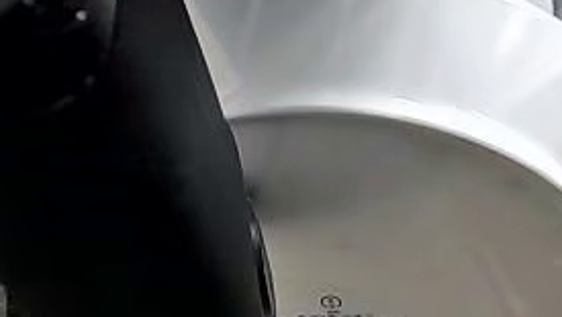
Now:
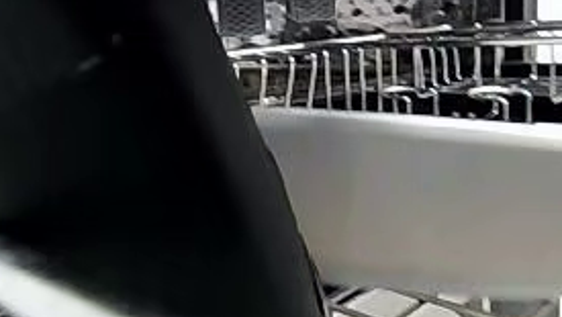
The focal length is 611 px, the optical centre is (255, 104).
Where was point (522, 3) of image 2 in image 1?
hidden
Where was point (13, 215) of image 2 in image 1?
on the gripper
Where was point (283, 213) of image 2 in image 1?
on the gripper
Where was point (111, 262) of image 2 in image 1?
on the gripper
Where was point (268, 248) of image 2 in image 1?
on the gripper
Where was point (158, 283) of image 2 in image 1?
on the gripper
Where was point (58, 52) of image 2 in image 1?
on the gripper
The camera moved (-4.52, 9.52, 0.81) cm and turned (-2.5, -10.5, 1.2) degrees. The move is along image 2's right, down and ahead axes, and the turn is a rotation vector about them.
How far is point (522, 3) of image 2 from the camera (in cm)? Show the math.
In image 1: hidden, so can't triangulate
Depth: about 52.8 cm
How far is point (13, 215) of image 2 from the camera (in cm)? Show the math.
In image 1: it moves with the camera, so can't triangulate
Depth: about 6.2 cm
